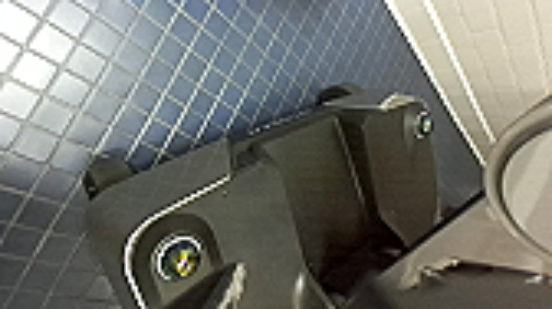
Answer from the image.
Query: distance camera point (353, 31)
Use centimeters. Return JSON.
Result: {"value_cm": 84.0}
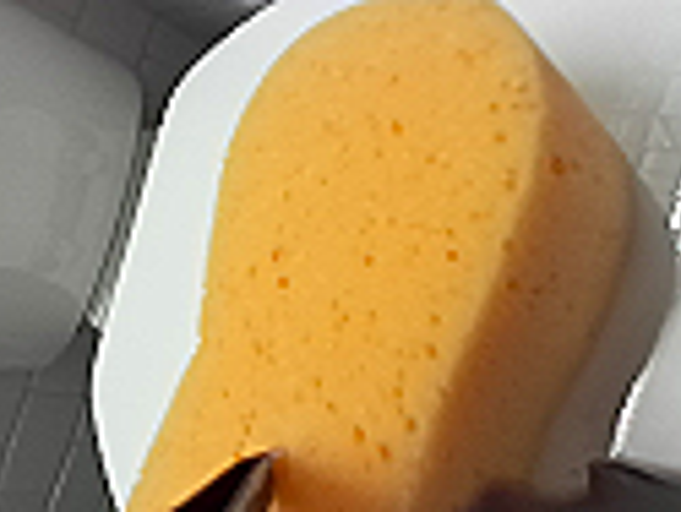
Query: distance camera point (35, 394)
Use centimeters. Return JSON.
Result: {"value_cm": 65.7}
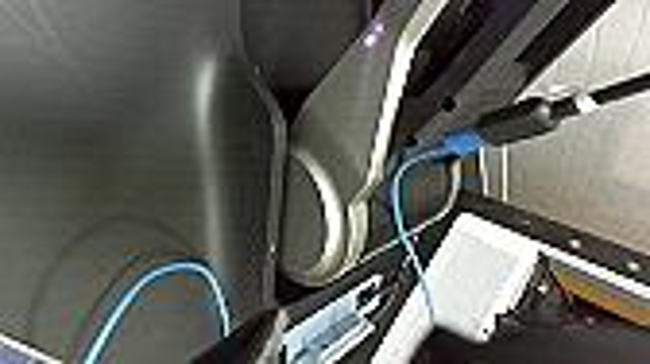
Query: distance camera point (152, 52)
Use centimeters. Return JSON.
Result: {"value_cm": 20.9}
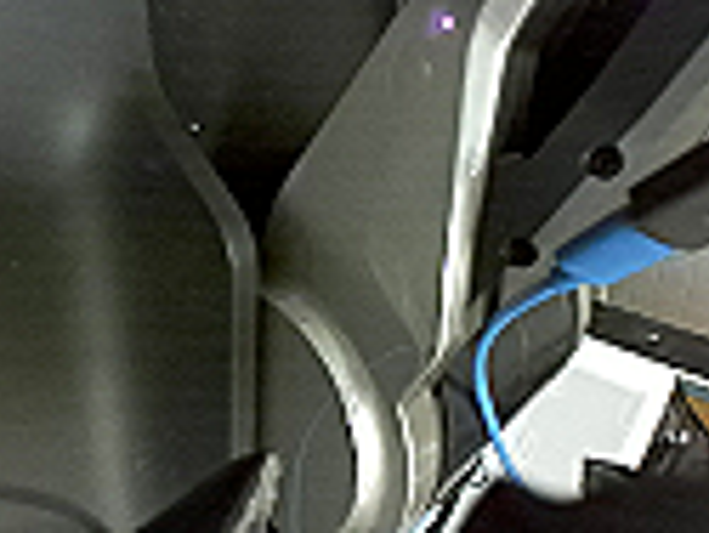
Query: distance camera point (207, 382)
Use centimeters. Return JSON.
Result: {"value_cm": 17.2}
